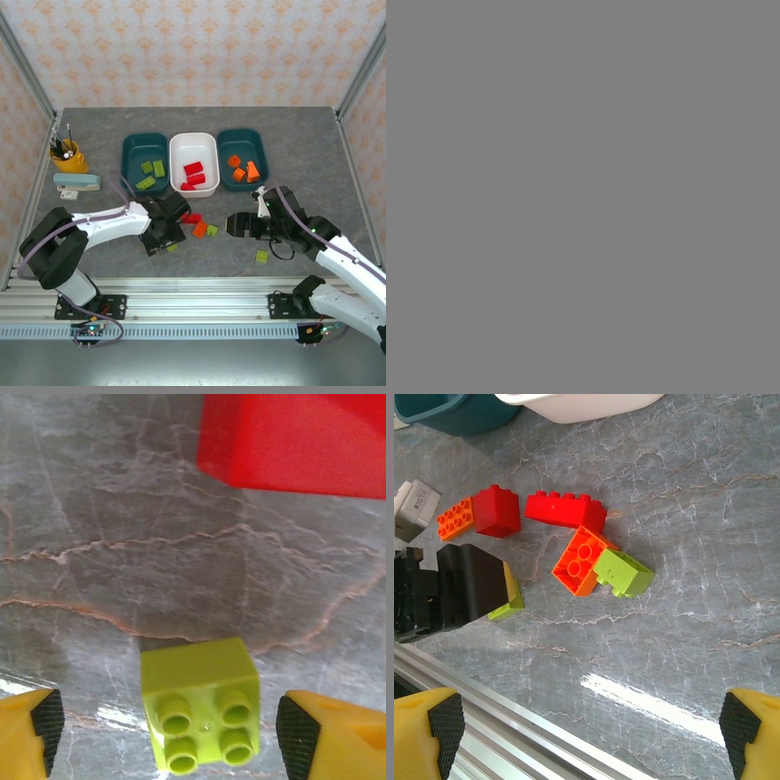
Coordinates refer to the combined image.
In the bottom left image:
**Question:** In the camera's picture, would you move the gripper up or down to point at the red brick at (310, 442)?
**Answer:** up

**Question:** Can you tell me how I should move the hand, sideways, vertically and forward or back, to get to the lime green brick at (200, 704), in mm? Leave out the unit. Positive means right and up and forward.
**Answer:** (8, 7, -6)

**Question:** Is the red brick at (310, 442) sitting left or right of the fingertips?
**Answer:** right

